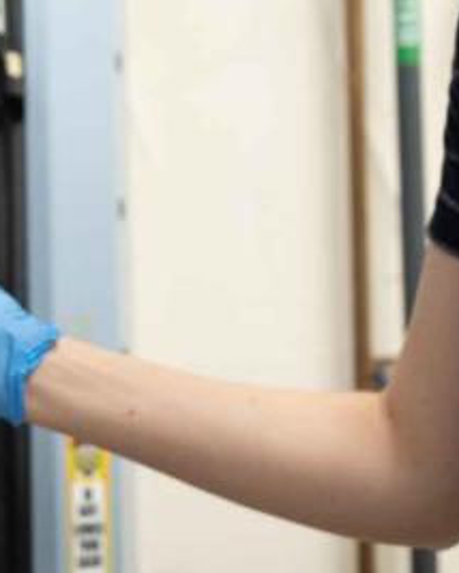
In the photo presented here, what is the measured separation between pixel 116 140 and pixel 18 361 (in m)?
0.41

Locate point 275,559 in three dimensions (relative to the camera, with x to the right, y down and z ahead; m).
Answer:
(0.06, 0.38, 1.70)

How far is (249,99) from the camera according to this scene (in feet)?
5.49

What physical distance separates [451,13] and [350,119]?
0.22m

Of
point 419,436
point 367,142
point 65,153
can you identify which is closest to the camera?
point 419,436

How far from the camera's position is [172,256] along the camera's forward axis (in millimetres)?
1681

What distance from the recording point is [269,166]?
168 centimetres

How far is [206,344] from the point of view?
1694 millimetres

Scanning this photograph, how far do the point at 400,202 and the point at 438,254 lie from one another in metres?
0.73

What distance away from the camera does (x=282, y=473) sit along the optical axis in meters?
0.95

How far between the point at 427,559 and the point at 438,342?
0.75m

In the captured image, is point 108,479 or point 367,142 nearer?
point 108,479

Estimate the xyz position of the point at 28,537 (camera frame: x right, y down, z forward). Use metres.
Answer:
(-0.20, 0.25, 1.25)

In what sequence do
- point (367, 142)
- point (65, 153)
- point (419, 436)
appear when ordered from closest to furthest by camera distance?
point (419, 436) < point (65, 153) < point (367, 142)

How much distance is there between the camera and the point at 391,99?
5.48 feet

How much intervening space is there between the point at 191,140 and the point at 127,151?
9cm

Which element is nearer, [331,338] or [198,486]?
[198,486]

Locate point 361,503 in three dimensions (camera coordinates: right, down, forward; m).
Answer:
(0.10, 0.17, 0.95)

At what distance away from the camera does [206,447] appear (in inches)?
37.5

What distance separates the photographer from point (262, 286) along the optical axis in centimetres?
169

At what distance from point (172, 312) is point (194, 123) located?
0.27m

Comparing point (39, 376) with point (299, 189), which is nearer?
point (39, 376)

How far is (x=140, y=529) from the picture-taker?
5.53ft
